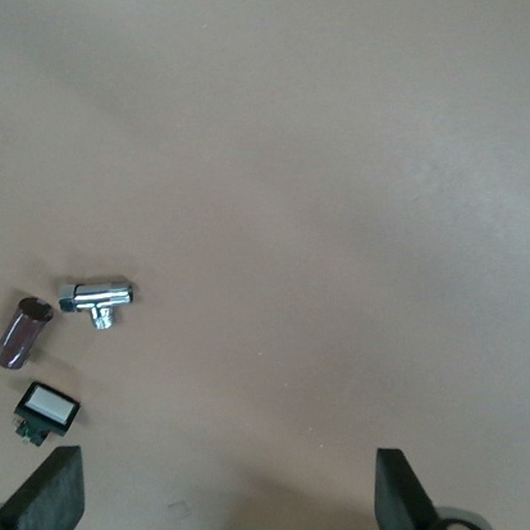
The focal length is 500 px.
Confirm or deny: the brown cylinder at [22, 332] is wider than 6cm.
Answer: no
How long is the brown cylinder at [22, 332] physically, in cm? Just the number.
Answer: 7
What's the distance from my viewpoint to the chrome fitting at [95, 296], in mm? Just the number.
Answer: 407
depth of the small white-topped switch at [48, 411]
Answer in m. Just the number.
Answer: 0.45
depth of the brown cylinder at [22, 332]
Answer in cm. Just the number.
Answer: 41
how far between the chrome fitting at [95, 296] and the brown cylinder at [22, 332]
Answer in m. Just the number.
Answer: 0.07
